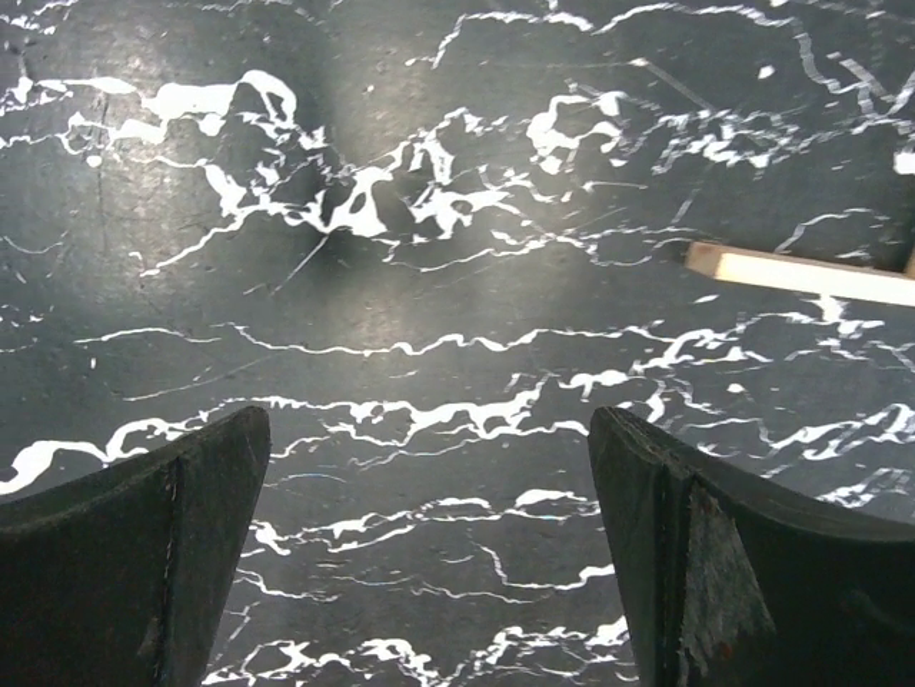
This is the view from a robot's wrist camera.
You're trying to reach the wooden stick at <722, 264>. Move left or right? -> Right
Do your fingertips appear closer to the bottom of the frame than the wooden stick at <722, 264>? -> Yes
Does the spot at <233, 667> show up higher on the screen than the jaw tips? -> No
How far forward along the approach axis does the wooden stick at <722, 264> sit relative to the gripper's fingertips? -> 0.101 m
